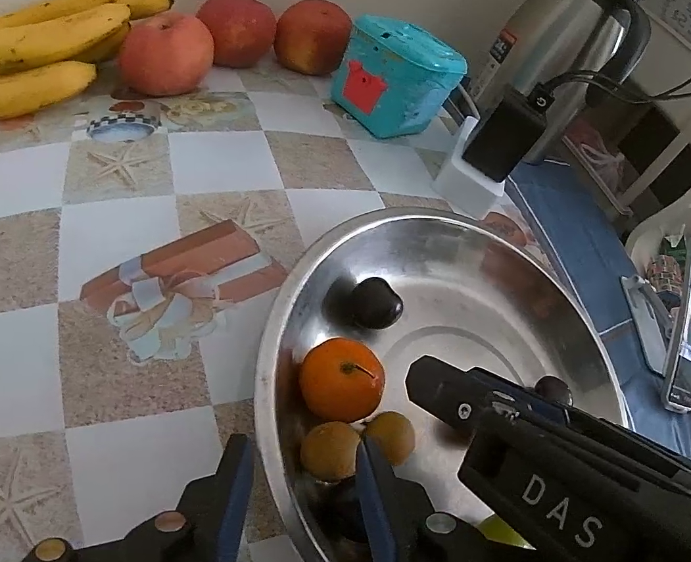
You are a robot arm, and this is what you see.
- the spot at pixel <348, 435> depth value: 153 mm.
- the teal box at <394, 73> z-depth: 276 mm.
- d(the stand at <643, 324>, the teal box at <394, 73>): 347 mm.
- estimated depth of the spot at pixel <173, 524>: 66 mm.
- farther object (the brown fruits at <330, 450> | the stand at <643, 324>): The stand.
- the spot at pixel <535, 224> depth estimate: 347 mm.
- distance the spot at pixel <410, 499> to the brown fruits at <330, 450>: 67 mm.
